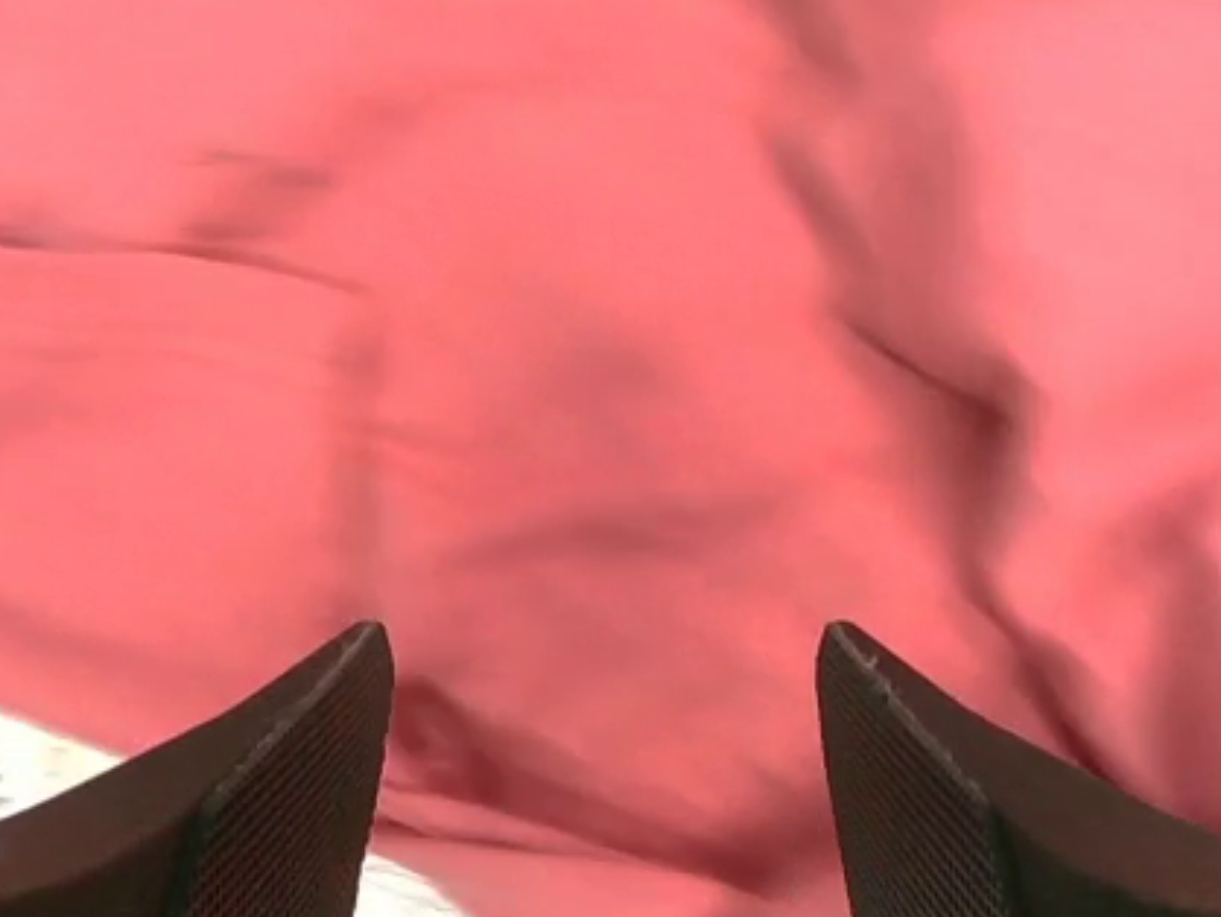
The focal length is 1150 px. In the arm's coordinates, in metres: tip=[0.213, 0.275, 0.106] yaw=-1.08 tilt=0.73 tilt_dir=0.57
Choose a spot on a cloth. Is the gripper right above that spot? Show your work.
Cloth: at (606, 238)
Going straight down, the gripper lands at: (638, 526)
Offset right in the image ≈ -0.007 m
Offset up in the image ≈ 0.059 m
Image right, in the arm's axes = (cos(yaw), sin(yaw)) = (cos(-1.08), sin(-1.08)) = (0.471, -0.882)
Image up, in the arm's axes = (-sin(yaw), cos(yaw)) = (0.882, 0.471)
Move = offset right * image right + offset up * image up = -0.007 * (0.471, -0.882) + 0.059 * (0.882, 0.471) = (0.049, 0.034) m
Target = tip + move = (0.213, 0.275) + (0.049, 0.034) = (0.262, 0.309) m
Length of the move = sqrt(0.049^2 + 0.034^2) = 0.060 m
Lined up (within 0.02 m)? 0.060 >= 0.02, so no
